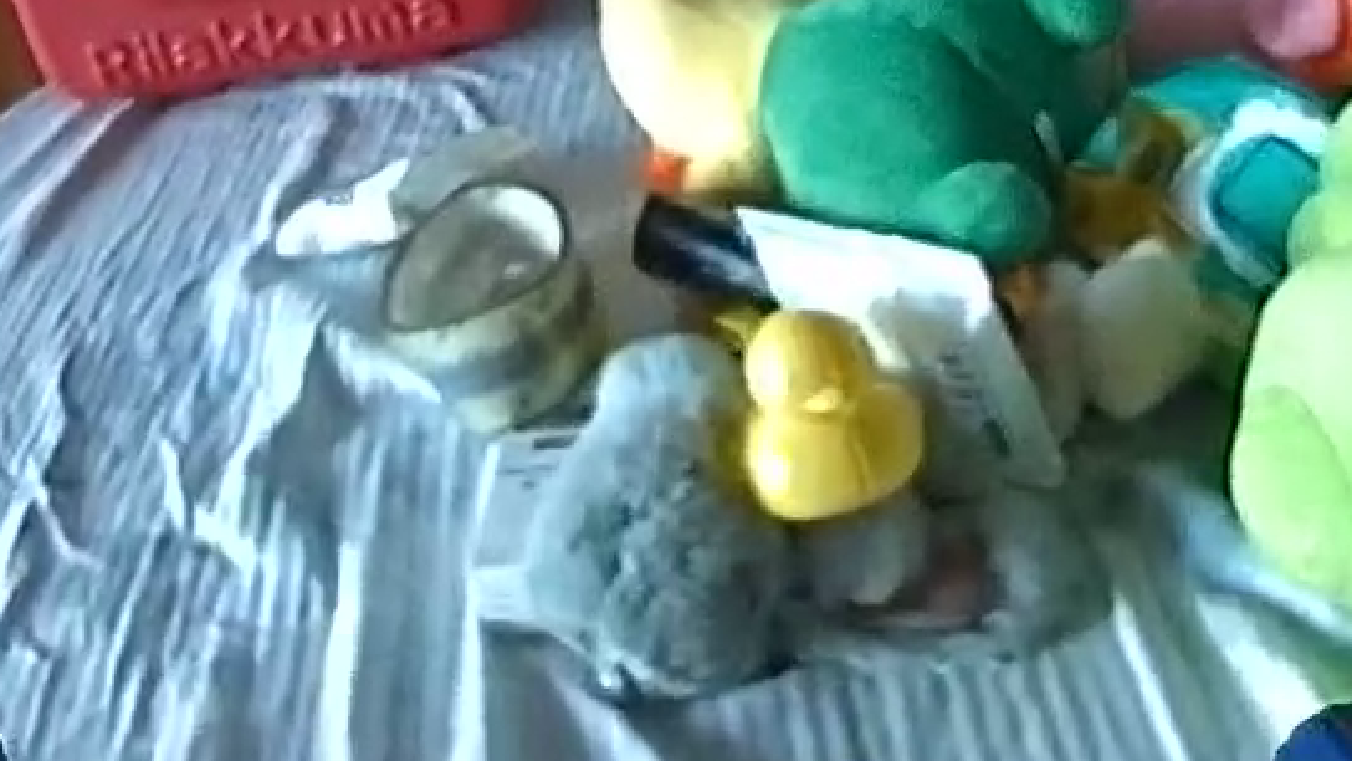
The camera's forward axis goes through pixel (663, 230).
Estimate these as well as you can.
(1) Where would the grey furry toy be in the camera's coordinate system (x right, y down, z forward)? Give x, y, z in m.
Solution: (0.007, 0.074, 0.380)
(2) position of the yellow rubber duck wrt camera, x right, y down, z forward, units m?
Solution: (0.045, 0.039, 0.380)
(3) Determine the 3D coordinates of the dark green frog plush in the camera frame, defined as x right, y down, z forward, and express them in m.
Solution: (0.094, -0.056, 0.512)
